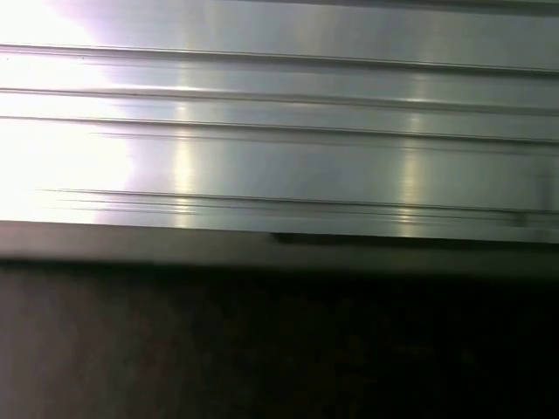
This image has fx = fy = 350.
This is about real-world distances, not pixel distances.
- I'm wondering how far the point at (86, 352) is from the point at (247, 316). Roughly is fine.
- 8cm
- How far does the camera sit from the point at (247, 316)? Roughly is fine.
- 16cm
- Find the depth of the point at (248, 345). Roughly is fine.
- 16cm
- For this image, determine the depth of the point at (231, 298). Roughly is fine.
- 16cm
